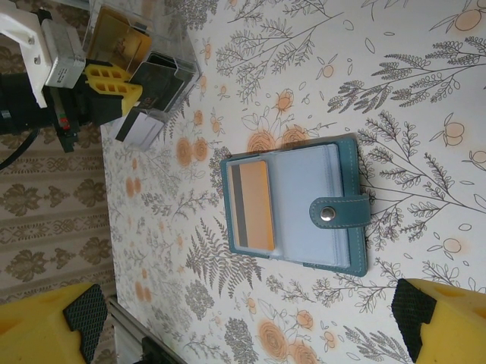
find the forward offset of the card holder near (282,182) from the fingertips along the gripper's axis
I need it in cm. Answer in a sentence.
The axial distance from the jaws to the card holder near (282,182) is 16.7 centimetres.

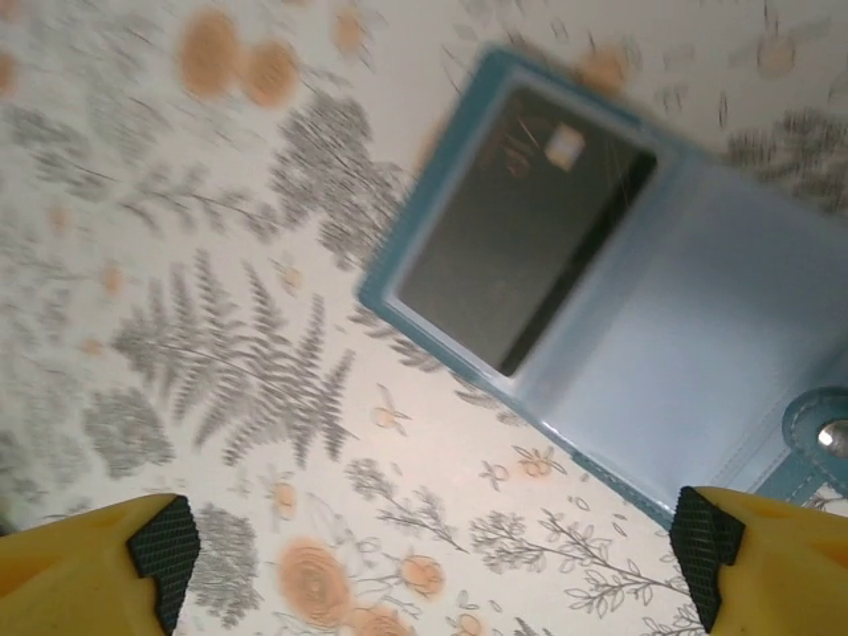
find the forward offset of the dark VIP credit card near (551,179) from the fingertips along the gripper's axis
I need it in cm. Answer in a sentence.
The axial distance from the jaws to the dark VIP credit card near (551,179) is 10.2 centimetres.

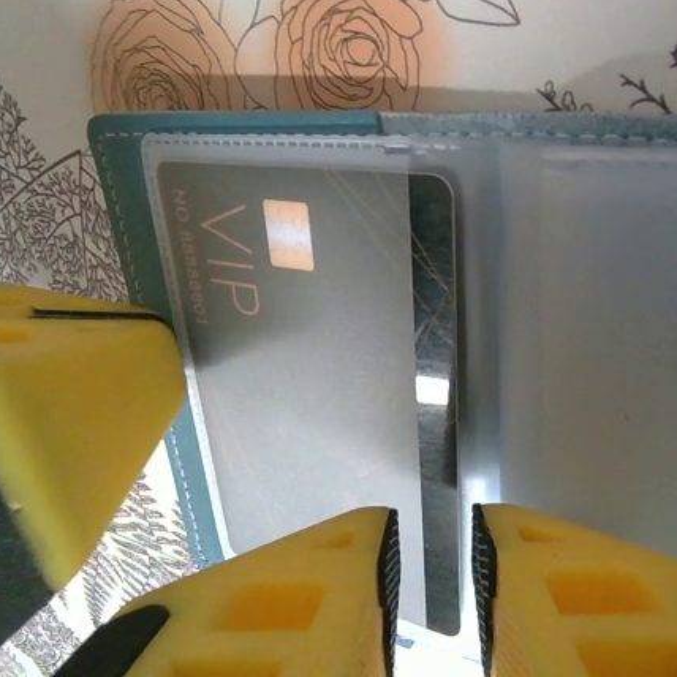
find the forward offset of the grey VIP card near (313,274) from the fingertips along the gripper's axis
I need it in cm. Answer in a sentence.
The axial distance from the jaws to the grey VIP card near (313,274) is 1.9 centimetres.

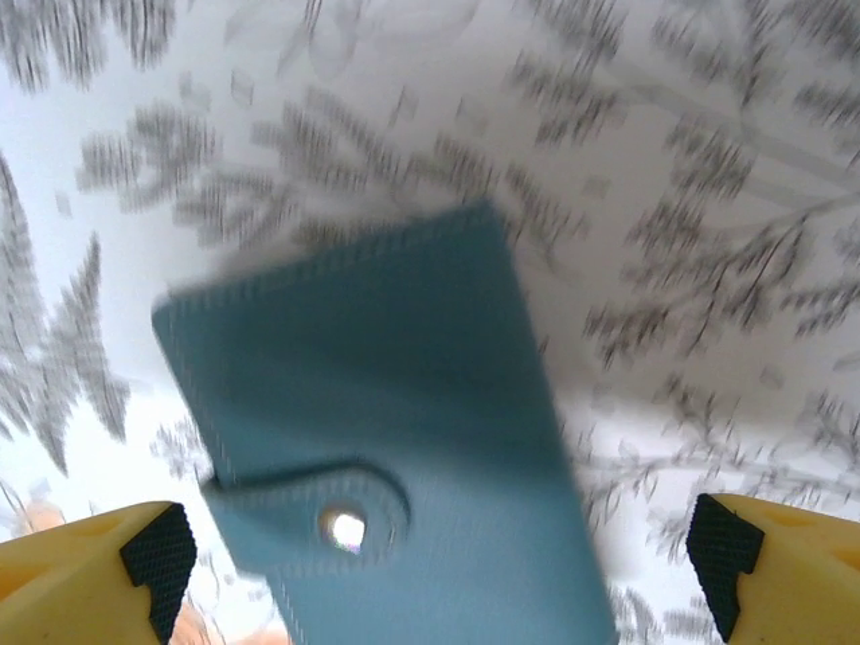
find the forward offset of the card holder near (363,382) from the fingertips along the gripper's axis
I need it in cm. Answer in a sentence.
The axial distance from the jaws to the card holder near (363,382) is 2.1 centimetres.

